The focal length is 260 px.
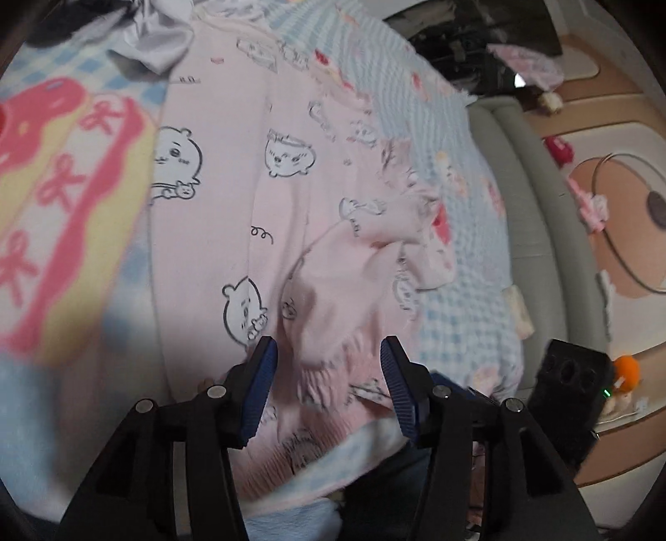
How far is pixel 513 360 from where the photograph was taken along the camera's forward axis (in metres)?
0.44

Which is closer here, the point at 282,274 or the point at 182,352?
the point at 182,352

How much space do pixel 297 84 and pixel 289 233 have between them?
0.17 m

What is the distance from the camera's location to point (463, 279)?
518 mm

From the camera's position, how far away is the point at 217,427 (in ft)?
0.20

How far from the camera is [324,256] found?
0.557 feet

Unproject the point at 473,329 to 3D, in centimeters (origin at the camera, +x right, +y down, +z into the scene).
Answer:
(29.1, 10.5, 44.1)

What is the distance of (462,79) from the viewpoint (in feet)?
4.61

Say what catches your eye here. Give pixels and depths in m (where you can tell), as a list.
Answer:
- pink garment (291, 199): 0.166 m
- patterned floor mat (624, 199)

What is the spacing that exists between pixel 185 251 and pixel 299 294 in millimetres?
69

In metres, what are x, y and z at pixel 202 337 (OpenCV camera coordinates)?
(-0.057, 0.028, 0.105)

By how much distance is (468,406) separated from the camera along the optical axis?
0.07 metres

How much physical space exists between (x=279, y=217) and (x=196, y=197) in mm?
56

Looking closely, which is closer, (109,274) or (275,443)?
(109,274)

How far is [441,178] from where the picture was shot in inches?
23.33

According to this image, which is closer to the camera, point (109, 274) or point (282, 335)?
point (109, 274)

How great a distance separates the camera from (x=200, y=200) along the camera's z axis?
115 mm

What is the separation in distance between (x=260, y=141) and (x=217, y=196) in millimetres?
60
